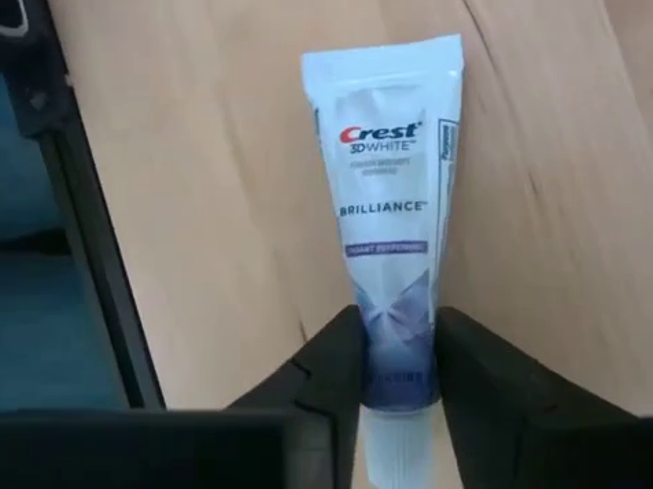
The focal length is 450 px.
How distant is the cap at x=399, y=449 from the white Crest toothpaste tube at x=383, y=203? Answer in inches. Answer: 2.2 inches.
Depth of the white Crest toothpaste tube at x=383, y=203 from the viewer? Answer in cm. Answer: 9.1 centimetres.
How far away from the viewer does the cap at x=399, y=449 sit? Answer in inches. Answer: 4.0 inches.
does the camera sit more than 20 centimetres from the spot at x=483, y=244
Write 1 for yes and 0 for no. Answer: 0
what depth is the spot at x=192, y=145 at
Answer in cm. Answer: 12.2 centimetres.
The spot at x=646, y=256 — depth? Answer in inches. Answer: 3.3 inches.
